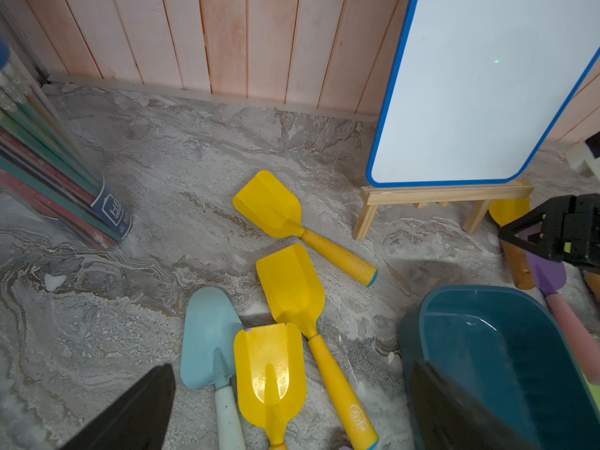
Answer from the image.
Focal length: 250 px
**Would the gripper still be short of the blue shovel at <212, 324> after advancing 70 mm in the direction it points?
1) Yes 2) No**
1) Yes

**Does the blue shovel at <212, 324> lie left or right of the jaws?
1) right 2) left**
2) left

